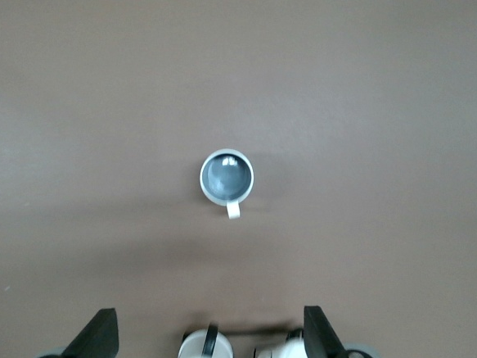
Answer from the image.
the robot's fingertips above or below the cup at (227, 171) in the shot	Below.
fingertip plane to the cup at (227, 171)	40.5 cm.
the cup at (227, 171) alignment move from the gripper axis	Right: 0.6 cm; up: 5.8 cm.
